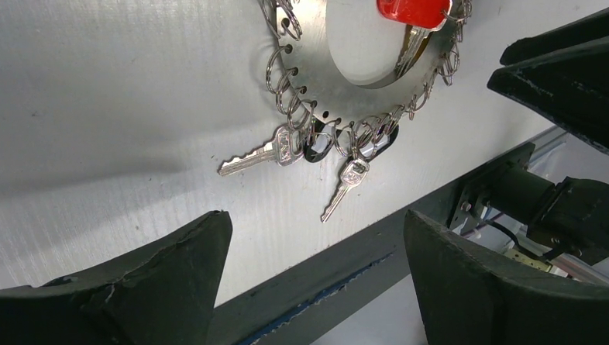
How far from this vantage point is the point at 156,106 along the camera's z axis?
0.14 metres

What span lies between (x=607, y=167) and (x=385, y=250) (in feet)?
1.71

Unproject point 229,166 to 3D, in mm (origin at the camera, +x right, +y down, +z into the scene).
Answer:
(-39, -3, 177)

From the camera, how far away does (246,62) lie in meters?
0.16

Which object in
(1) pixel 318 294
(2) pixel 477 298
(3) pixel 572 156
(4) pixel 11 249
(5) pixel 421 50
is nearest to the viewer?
(2) pixel 477 298

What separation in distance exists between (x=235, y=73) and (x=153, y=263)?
0.322ft

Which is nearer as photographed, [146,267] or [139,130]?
[146,267]

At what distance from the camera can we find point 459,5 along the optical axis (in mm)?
208

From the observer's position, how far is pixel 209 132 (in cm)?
16.2

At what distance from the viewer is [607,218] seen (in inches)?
13.16

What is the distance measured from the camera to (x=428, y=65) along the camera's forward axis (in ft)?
0.74

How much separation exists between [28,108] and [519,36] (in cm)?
37.3

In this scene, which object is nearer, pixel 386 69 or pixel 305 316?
pixel 386 69

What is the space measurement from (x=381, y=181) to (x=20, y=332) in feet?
0.82

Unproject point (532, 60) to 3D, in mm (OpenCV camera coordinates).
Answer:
(131, -65, 187)

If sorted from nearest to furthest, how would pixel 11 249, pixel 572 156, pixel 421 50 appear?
pixel 11 249, pixel 421 50, pixel 572 156

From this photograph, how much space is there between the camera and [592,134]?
0.589 feet

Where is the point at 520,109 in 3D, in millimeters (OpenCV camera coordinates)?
(265, -77, 399)

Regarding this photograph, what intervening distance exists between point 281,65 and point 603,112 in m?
0.17

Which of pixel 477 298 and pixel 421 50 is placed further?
pixel 421 50

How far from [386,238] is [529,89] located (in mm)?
190

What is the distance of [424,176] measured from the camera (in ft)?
1.06

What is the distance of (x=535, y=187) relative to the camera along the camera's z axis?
395mm
